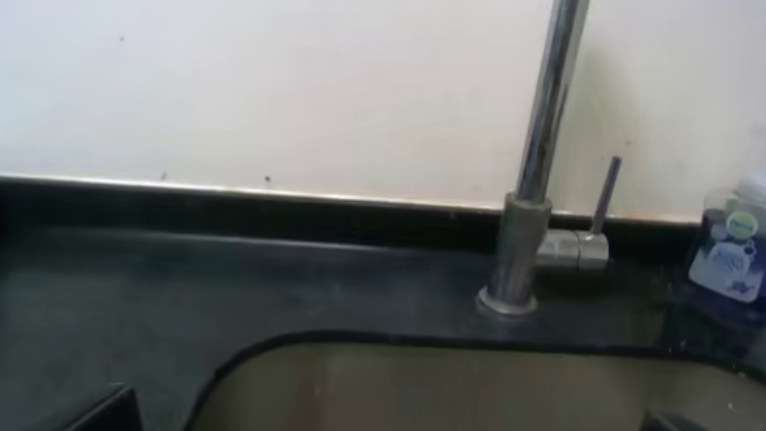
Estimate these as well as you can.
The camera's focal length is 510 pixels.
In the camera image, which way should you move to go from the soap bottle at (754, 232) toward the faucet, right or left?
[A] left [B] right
[A]
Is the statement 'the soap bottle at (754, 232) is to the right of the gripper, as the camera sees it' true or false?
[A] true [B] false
[A]
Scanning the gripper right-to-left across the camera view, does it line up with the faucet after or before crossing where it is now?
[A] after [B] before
[B]
